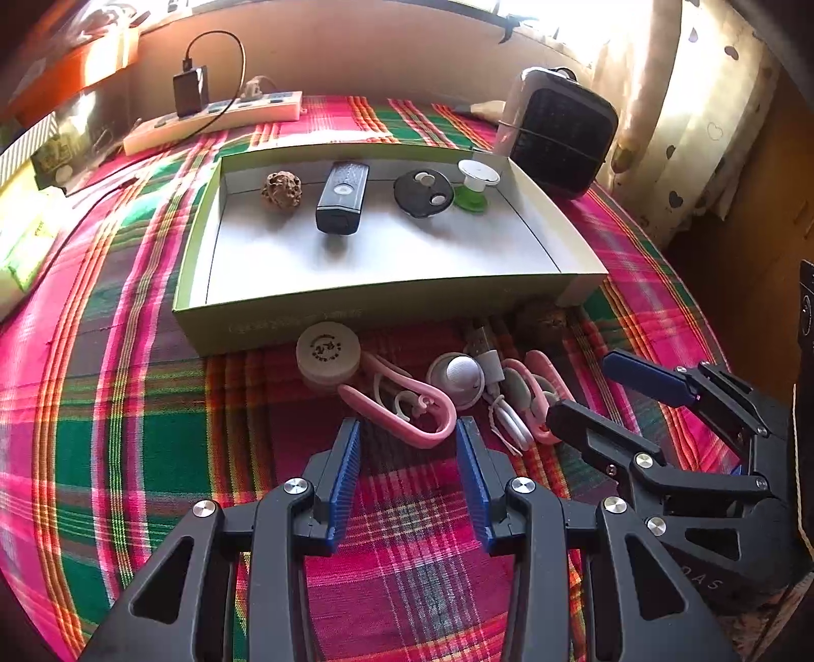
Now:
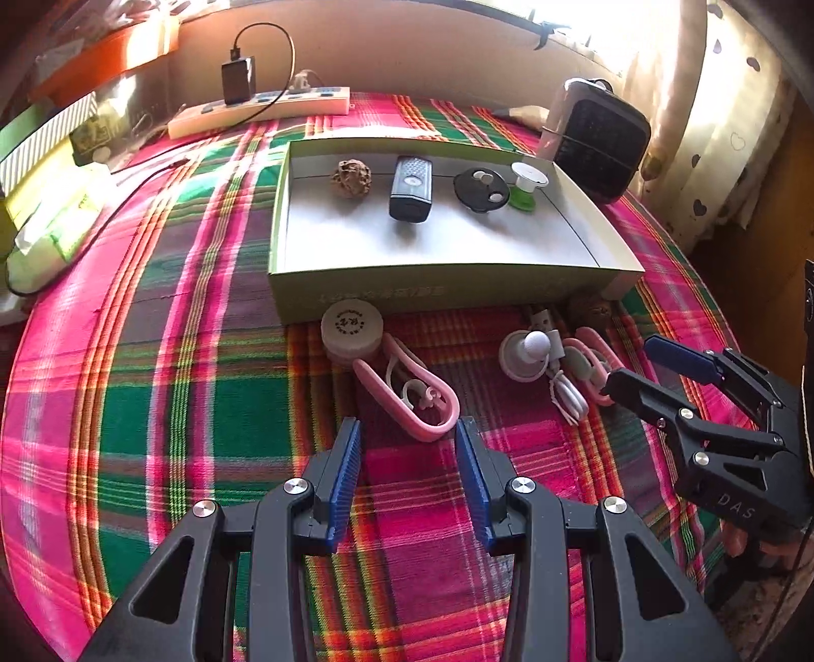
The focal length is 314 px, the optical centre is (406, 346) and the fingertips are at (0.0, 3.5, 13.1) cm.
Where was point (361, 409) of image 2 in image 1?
[274, 444]
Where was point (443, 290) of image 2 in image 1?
[360, 312]
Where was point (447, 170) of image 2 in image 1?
[388, 173]
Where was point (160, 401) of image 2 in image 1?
[99, 436]
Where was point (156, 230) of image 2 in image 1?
[101, 257]
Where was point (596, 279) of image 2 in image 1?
[549, 285]
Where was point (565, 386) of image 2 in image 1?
[506, 414]
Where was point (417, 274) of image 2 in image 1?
[334, 297]
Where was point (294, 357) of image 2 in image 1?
[211, 391]
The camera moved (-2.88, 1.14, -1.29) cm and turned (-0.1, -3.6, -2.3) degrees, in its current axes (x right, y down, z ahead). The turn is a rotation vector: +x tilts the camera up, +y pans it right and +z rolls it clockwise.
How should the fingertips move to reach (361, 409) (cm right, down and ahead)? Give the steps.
Match in image 1: (274, 444)
Lens distortion: too large to triangulate
Estimated depth ≈ 13.4 cm
Right of the camera = (x - centre x) * depth / focal length = (361 - 406) * 13.4 / 314 = -1.9 cm
Down from the camera = (y - centre y) * depth / focal length = (409 - 346) * 13.4 / 314 = 2.7 cm
From the fingertips = (right, down, depth) - fingertips = (-1.9, 2.7, 13.4) - (0.0, 3.5, 13.1) = (-1.9, -0.8, 0.3) cm
Would the fingertips close on that exact spot? maybe
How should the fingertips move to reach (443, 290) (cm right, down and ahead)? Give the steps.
Match in image 1: (360, 312)
Lens distortion: small
Corrected for the turn = (360, 312) rotated by (0.1, 3.6, 2.3) degrees = (381, 310)
Parallax in x = 381 - 443 = -62 px
Pixels from centre = 381 - 406 = -25 px
Depth = (focal length * move right - pixels from centre * move ahead) / parallax = (314 * (-2.88) - (-25) * (-1.29)) / (-62) = (-904.32 - 32.25) / (-62) = -936.57 / (-62) = 15.1 cm
Right of the camera = (x - centre x) * depth / focal length = (443 - 406) * 15.1 / 314 = 1.8 cm
Down from the camera = (y - centre y) * depth / focal length = (290 - 346) * 15.1 / 314 = -2.7 cm
From the fingertips = (right, down, depth) - fingertips = (1.8, -2.7, 15.1) - (0.0, 3.5, 13.1) = (1.8, -6.2, 2.0) cm
Would the fingertips close on that exact spot? no
